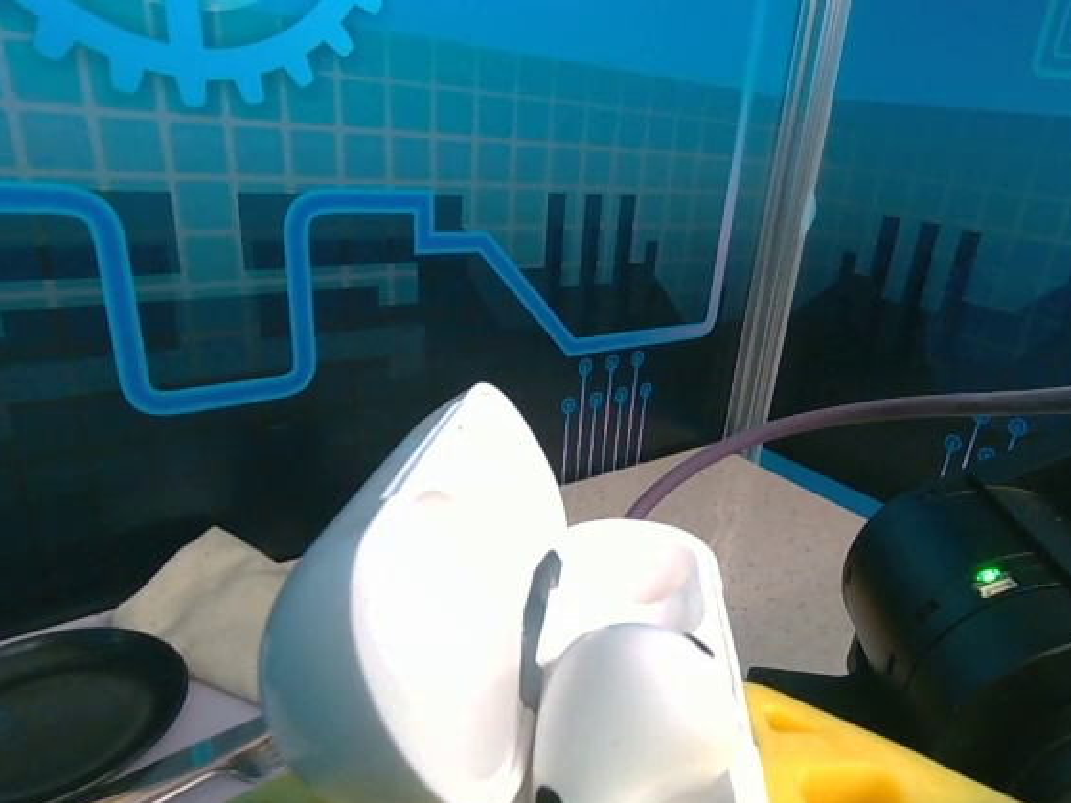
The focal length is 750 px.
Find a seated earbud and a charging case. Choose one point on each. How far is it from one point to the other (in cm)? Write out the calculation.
Seated earbud: at (637, 717), depth ≈ 5.4 cm
Charging case: at (393, 694), depth ≈ 4.5 cm
Offset in the image plane ≈ 1.6 cm
Depth offset = 5.4 - 4.5 = 0.9 cm
Total distance = √(offset in the image plane² + depth offset²) = √(1.6² + 0.9²) = 1.8 cm
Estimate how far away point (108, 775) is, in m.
0.398
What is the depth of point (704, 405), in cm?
91.9
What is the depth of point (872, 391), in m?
0.835
